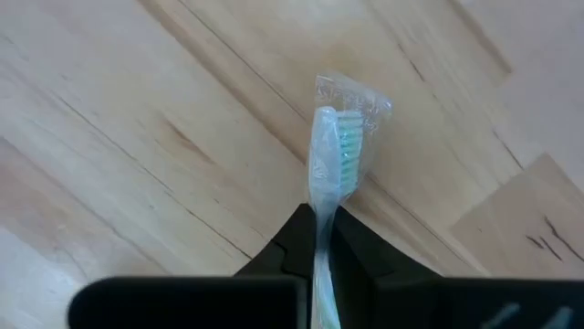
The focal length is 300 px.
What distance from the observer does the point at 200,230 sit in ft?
0.401

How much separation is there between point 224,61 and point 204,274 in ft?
0.288

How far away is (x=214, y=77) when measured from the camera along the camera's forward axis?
10.6cm

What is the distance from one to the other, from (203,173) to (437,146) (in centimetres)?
8.8

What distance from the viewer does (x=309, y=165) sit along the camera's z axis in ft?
0.354

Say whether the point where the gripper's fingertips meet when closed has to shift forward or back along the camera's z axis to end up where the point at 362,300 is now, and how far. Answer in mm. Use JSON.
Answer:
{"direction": "back", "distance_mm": 45}

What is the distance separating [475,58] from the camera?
0.323 ft

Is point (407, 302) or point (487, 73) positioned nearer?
point (407, 302)

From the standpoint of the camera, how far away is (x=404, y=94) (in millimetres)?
103

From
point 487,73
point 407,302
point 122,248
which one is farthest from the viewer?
point 122,248

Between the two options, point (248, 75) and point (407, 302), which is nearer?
point (407, 302)

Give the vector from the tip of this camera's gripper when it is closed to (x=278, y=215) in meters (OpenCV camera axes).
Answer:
(-0.016, 0.001, 0.009)

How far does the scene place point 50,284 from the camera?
0.442 ft

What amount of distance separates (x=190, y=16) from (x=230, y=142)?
45 millimetres

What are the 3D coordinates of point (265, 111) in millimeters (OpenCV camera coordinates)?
(-10, -20, 108)

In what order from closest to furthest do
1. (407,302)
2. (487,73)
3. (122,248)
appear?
(407,302) → (487,73) → (122,248)

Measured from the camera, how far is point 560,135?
103 millimetres

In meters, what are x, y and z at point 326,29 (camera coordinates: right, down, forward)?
(0.011, -0.046, 0.099)

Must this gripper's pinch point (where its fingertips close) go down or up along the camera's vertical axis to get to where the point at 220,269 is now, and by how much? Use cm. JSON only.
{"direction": "down", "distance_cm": 2.6}

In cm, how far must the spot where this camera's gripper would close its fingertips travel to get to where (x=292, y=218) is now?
2.1

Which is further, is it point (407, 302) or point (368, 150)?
point (368, 150)

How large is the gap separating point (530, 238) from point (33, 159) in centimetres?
19.9

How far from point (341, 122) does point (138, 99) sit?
0.248 ft

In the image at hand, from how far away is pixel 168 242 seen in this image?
0.409 ft

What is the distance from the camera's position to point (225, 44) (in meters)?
0.103

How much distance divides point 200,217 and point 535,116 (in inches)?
5.07

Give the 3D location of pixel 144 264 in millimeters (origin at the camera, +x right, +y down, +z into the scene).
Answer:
(-64, 43, 128)
